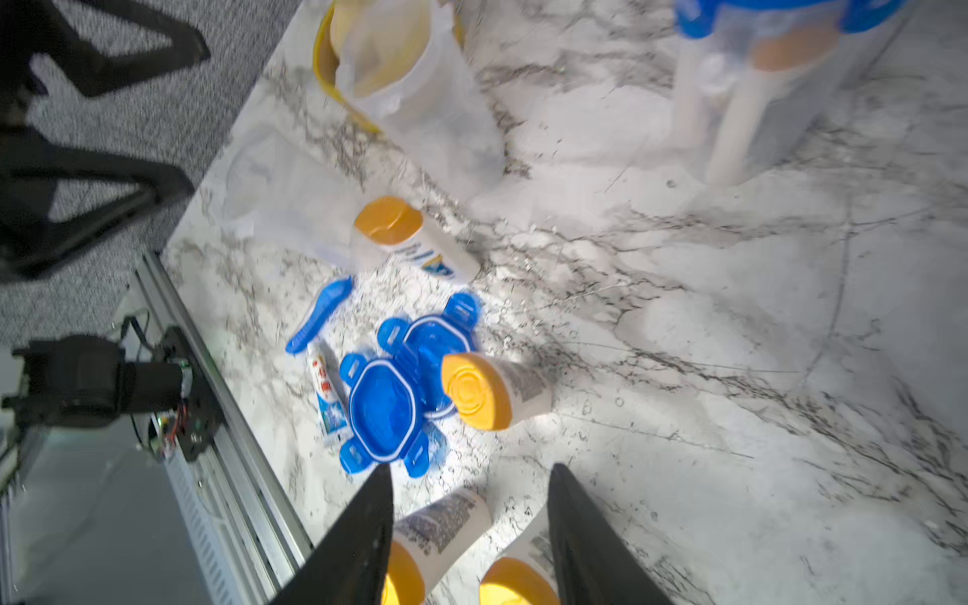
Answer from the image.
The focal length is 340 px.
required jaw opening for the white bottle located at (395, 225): 0.03 m
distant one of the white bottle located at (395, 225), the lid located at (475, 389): The white bottle
